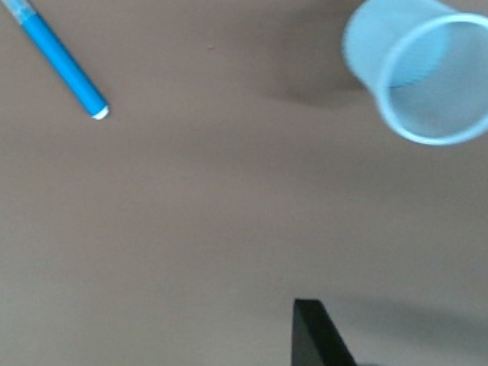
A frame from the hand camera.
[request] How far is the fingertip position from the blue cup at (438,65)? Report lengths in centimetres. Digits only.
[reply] 36.7
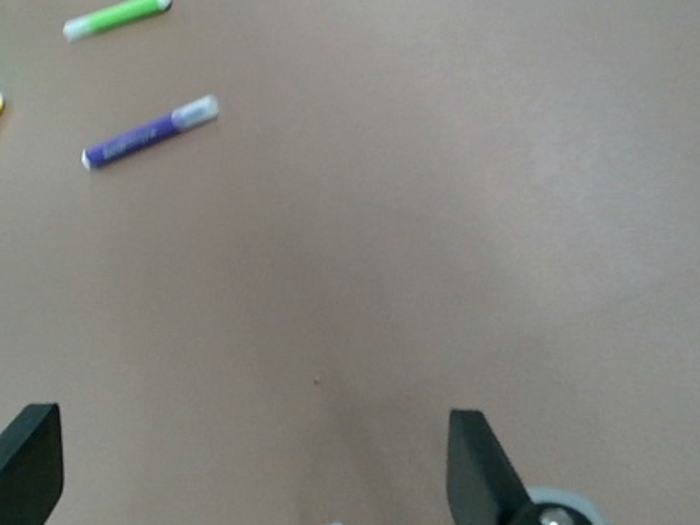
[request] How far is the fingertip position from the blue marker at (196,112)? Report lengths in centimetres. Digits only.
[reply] 38.0
